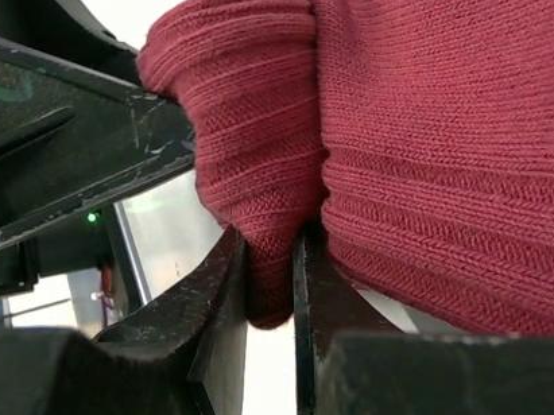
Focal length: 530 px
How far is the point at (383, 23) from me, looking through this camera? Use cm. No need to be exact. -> 12 centimeters.
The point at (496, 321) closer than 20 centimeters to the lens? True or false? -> True.
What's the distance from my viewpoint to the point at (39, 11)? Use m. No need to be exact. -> 0.20 meters.
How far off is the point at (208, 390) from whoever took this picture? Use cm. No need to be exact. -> 7 centimeters.
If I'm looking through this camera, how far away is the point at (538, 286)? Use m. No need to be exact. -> 0.09 meters.
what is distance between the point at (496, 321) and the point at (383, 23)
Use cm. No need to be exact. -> 7 centimeters.
